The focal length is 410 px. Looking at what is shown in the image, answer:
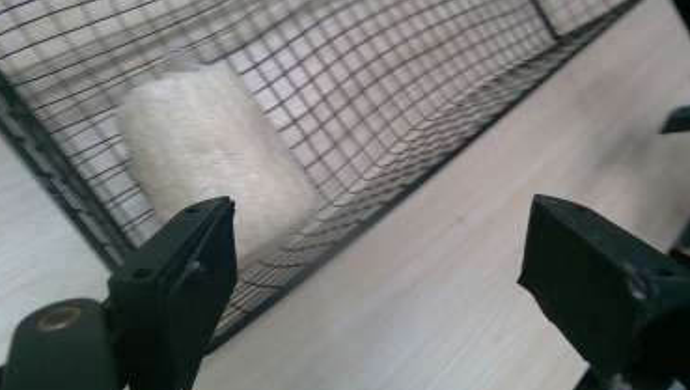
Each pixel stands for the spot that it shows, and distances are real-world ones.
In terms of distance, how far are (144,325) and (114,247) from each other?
140 mm

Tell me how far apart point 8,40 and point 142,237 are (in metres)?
0.108

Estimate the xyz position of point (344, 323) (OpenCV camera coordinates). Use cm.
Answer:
(-0.1, 7.2, 22.8)

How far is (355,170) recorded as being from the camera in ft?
0.808

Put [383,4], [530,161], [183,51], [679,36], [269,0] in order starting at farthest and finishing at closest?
1. [679,36]
2. [530,161]
3. [383,4]
4. [269,0]
5. [183,51]

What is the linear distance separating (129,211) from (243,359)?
0.092 m

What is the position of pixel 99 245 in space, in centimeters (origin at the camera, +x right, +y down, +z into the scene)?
(-7.3, 1.5, 12.0)

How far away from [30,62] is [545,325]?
0.345 metres

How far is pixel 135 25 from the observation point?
0.207 meters

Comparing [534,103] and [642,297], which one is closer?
[642,297]

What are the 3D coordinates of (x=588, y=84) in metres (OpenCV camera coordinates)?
(0.215, -0.097, 0.357)

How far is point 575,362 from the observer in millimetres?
296

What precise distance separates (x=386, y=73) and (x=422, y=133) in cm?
4.6

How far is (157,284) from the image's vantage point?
62mm

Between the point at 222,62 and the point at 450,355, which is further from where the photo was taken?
the point at 450,355

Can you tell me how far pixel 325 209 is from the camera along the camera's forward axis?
23.4 centimetres

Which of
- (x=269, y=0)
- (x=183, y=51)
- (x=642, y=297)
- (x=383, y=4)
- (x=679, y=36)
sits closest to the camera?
(x=642, y=297)

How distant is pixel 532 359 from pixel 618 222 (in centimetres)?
14.9

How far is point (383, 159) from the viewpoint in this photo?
0.256 metres

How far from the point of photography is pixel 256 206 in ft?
0.491

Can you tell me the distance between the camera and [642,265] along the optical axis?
6.7 cm

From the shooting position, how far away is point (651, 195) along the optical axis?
14.52 inches

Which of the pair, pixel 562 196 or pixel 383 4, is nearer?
pixel 383 4
